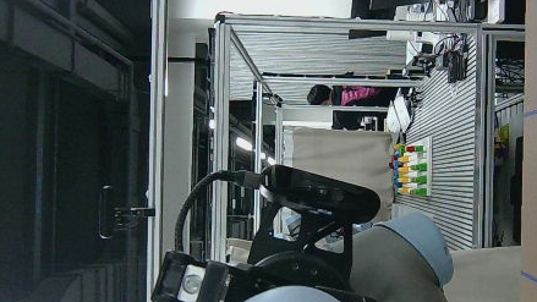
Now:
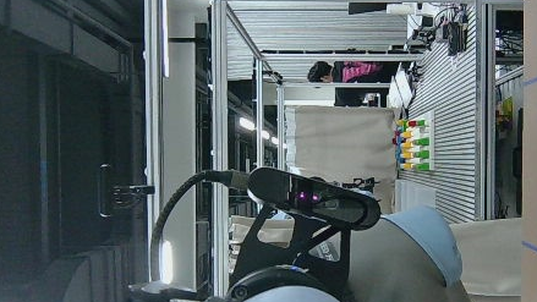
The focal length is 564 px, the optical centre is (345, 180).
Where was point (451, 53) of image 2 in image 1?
[451, 81]
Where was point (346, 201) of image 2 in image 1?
moved
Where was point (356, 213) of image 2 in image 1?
moved
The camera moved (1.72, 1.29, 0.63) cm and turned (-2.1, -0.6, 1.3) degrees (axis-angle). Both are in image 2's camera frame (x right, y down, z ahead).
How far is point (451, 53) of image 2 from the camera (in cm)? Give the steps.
Same point in image 1: (451, 81)
Lens distortion: small
With the camera's turn undone = (451, 81) rotated by (2.1, 0.6, -1.3) degrees = (455, 57)
Disparity in x = 455 − 451 = 4 px, too small to triangulate
Estimated depth ≈ 231.7 cm
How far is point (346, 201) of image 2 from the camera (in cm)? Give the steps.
Same point in image 1: it moved, so can't triangulate
Estimated depth ≈ 38.1 cm
